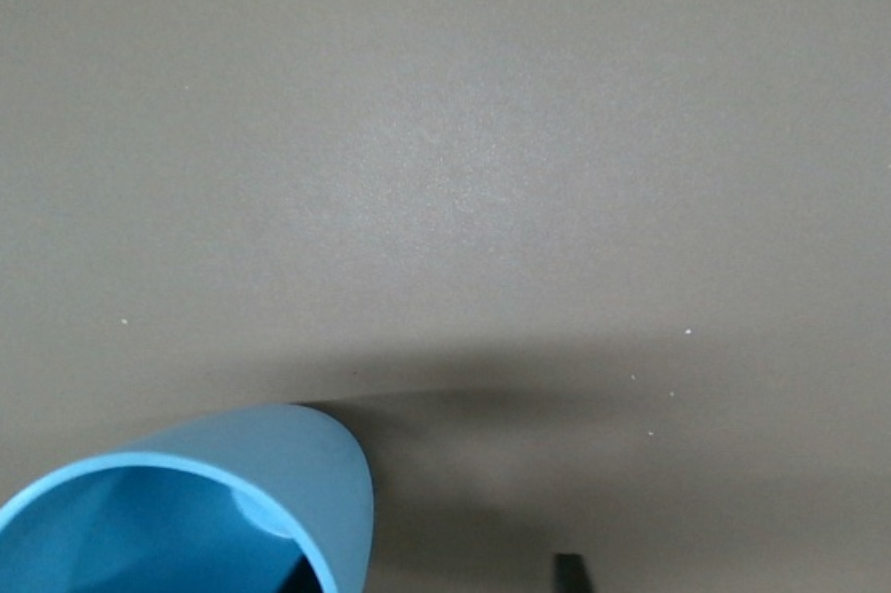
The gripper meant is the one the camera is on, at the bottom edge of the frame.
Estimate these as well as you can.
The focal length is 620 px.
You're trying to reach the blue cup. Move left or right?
left
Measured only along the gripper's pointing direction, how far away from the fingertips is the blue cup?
0.021 meters
